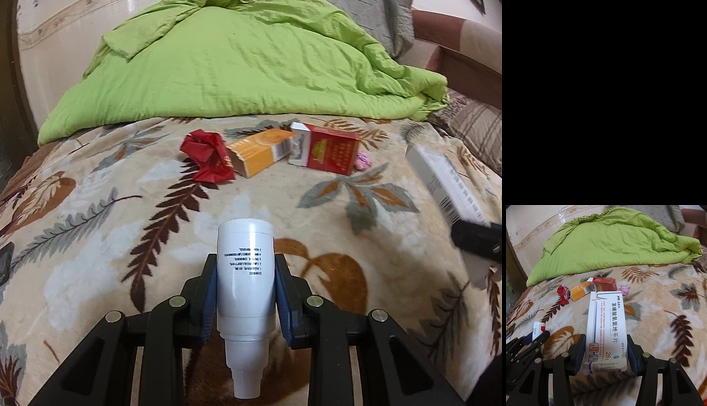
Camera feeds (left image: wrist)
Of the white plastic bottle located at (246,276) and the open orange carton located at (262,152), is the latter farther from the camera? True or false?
True.

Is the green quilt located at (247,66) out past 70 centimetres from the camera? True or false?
False.

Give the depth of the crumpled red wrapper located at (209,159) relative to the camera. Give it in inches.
The crumpled red wrapper located at (209,159) lies at roughly 10 inches from the camera.

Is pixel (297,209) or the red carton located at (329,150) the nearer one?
In the depth comparison of pixel (297,209) and the red carton located at (329,150), the closer one is pixel (297,209).

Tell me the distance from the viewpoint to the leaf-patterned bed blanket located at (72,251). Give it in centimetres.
The distance from the camera to the leaf-patterned bed blanket located at (72,251) is 17 centimetres.

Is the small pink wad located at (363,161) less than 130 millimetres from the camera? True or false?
False.

